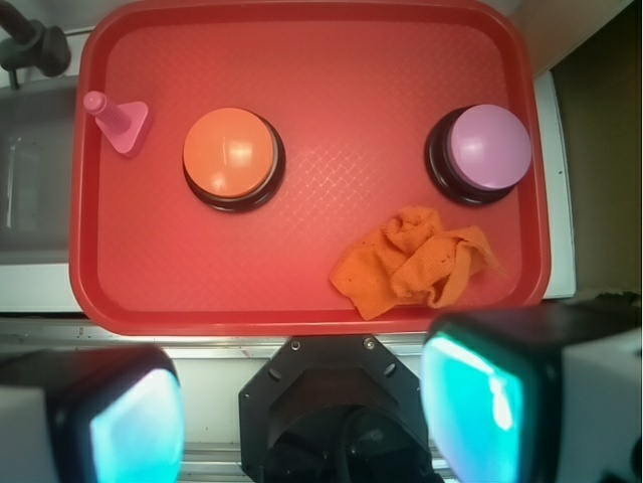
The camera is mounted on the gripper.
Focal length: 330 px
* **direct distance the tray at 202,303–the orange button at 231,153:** 12.5 cm
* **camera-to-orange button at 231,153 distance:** 25.7 cm
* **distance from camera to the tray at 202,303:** 27.6 cm
